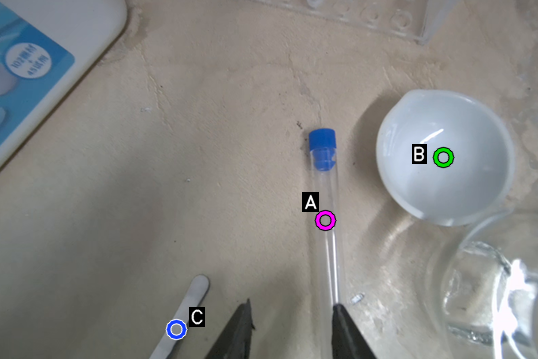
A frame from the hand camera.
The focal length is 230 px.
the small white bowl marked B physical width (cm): 6.6
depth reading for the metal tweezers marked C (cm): 12.8
